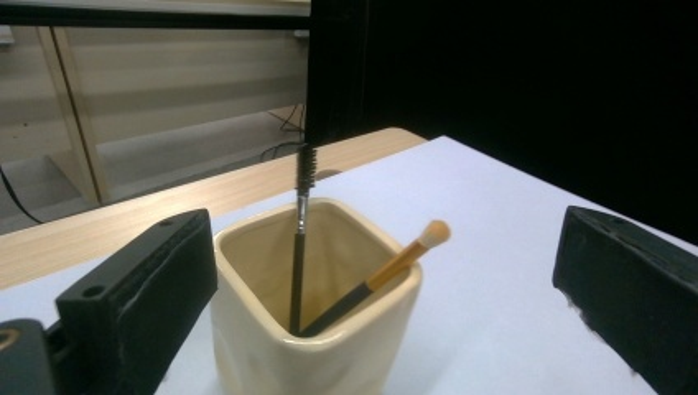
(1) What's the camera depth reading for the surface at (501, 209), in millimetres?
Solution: 446 millimeters
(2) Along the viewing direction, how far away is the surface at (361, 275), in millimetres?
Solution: 210 millimeters
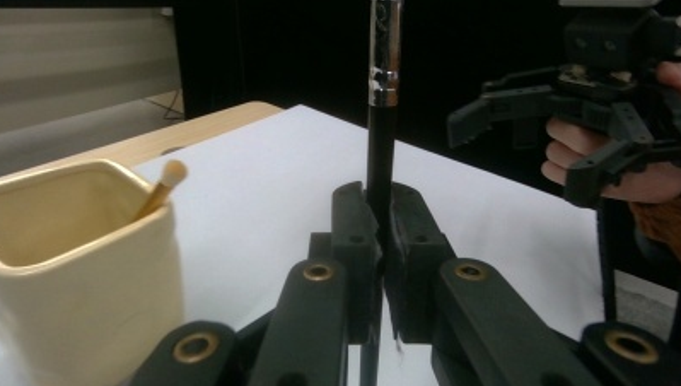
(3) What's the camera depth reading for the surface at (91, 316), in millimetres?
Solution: 179 millimeters
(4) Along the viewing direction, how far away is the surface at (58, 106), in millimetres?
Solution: 1311 millimeters
